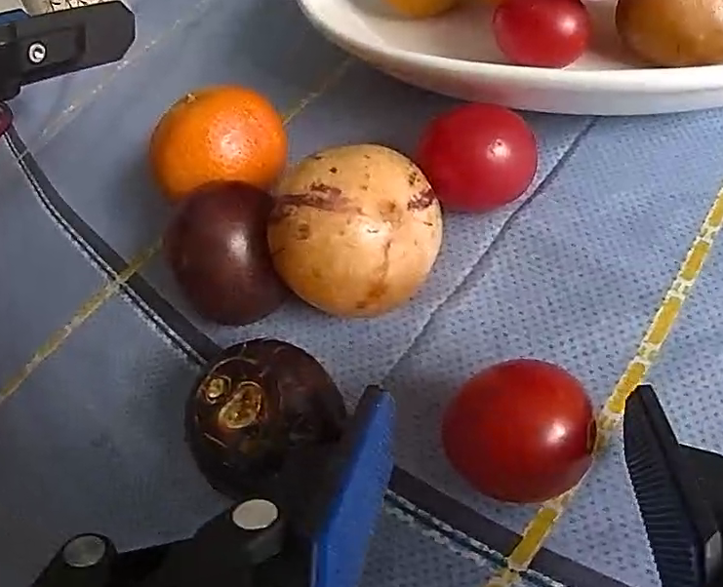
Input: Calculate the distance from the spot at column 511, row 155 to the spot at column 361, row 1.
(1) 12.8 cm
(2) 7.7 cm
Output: 1
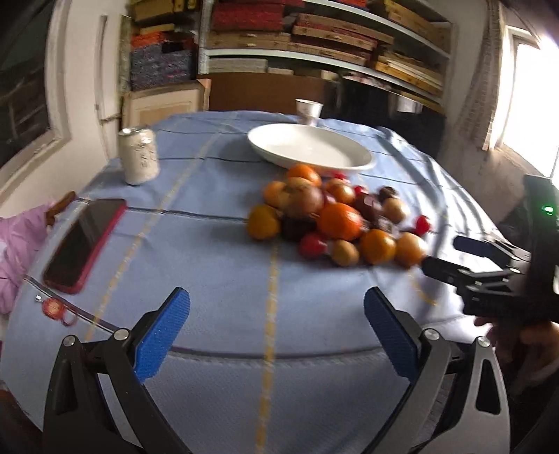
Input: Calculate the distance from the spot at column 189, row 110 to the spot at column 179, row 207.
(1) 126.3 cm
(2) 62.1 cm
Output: 1
